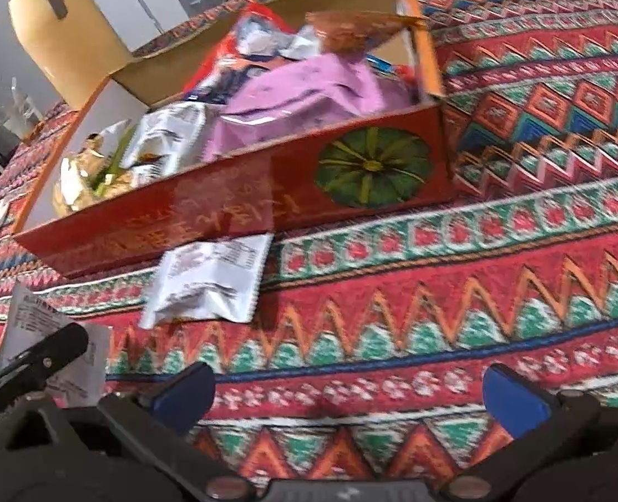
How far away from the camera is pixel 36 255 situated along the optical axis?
29.2 cm

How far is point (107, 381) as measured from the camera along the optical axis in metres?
0.243

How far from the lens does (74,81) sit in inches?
21.97

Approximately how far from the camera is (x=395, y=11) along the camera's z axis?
1.072 feet

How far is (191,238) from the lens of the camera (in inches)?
10.19

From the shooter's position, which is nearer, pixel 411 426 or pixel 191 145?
pixel 411 426

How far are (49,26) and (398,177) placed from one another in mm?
611

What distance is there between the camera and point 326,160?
195 millimetres

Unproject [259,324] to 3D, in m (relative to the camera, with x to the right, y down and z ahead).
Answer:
(-0.027, 0.039, 0.221)

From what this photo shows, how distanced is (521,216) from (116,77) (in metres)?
0.427

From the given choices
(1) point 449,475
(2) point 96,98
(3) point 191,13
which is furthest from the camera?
(3) point 191,13

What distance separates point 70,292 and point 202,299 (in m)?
0.176

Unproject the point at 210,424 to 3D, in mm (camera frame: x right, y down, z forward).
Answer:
(-53, 89, 198)

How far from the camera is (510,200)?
20.3 cm

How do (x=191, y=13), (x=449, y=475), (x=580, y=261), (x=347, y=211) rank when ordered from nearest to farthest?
(x=449, y=475), (x=580, y=261), (x=347, y=211), (x=191, y=13)

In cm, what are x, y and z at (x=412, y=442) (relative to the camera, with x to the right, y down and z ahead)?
(4.2, 8.1, 15.7)

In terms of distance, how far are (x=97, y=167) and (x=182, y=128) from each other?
78 millimetres

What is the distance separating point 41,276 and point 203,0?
3069 millimetres

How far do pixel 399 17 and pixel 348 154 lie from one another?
0.286 feet

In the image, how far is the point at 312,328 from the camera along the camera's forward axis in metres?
0.208

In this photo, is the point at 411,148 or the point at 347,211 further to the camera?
the point at 347,211

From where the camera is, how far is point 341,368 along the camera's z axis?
0.620ft
